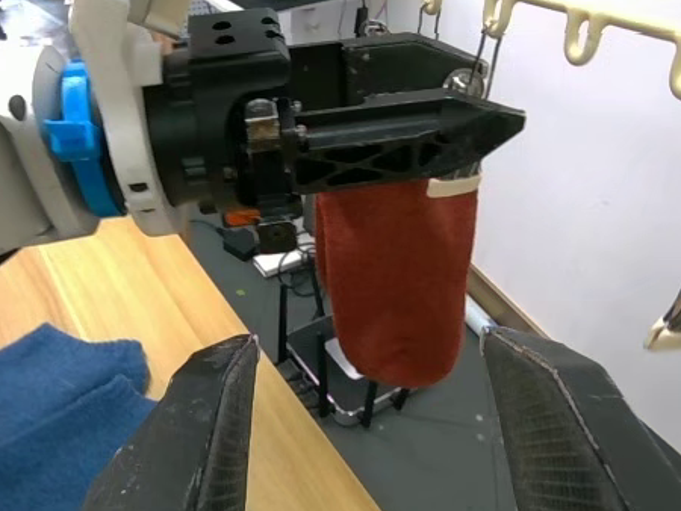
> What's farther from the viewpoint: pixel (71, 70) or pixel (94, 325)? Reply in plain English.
Between pixel (71, 70) and pixel (94, 325), the one lying at greater depth is pixel (94, 325).
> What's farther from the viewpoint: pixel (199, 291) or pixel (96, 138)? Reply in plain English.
Between pixel (199, 291) and pixel (96, 138), the one lying at greater depth is pixel (199, 291).
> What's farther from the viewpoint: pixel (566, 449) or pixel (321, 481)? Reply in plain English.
Between pixel (566, 449) and pixel (321, 481), the one lying at greater depth is pixel (321, 481).
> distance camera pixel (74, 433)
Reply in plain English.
The depth of pixel (74, 433) is 12.5 in.
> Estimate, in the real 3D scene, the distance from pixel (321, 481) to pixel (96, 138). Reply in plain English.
The distance of pixel (321, 481) from pixel (96, 138) is about 9.3 in.
